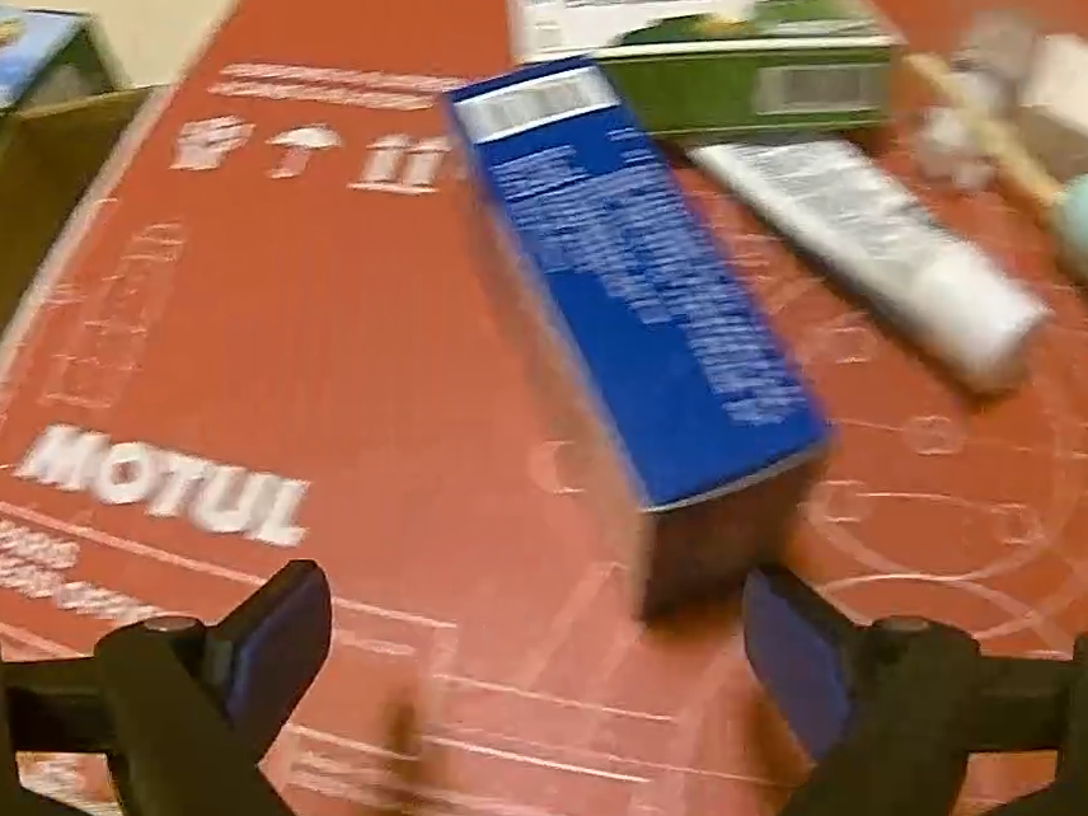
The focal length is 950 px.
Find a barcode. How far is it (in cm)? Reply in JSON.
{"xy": [503, 112], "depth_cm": 21.7}
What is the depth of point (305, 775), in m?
0.196
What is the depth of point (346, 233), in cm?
28.4
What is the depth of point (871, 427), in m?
0.237
